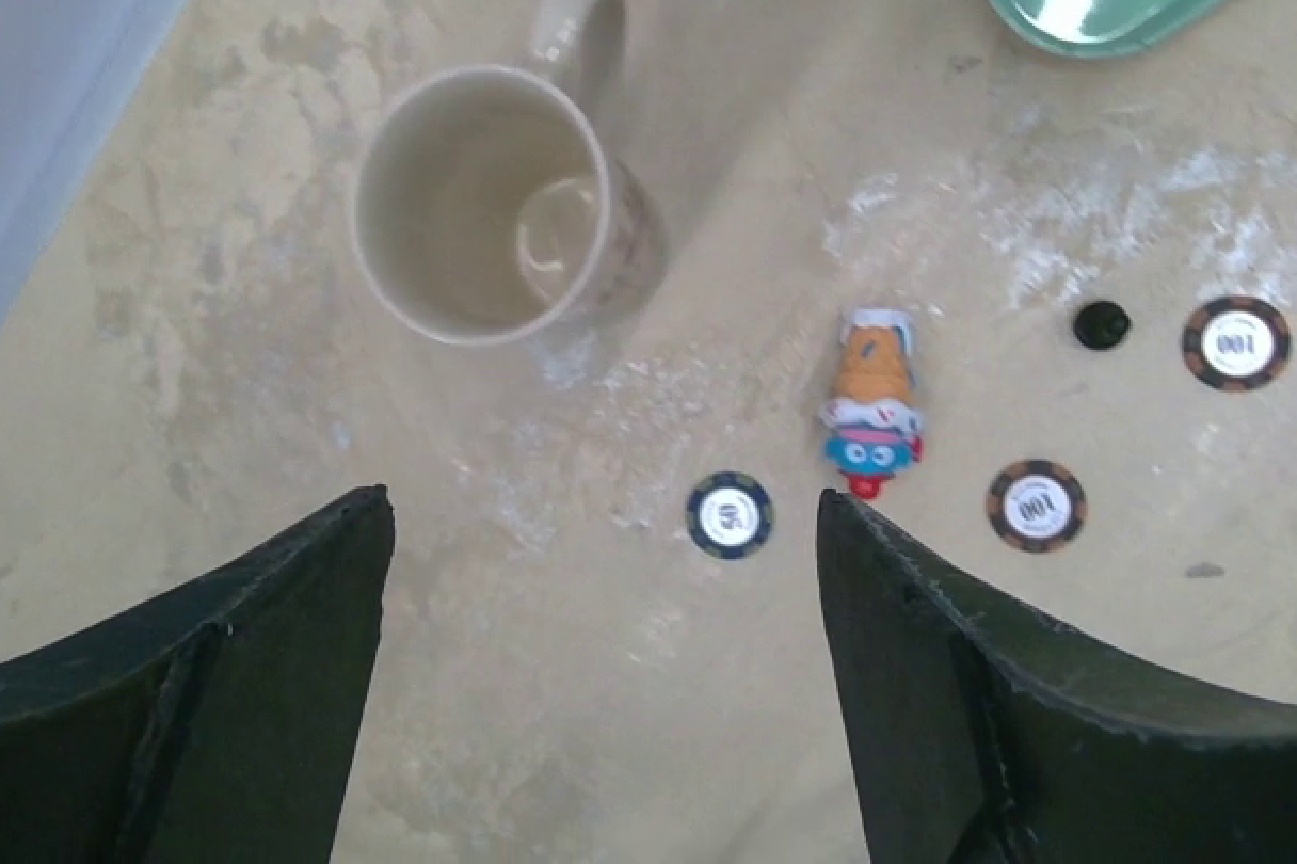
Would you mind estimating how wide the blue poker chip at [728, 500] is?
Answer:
4.0 cm.
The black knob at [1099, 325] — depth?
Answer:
38.1 cm.
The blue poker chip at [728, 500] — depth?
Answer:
42.0 cm.
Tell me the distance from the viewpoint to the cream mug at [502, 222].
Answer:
41.0 cm.
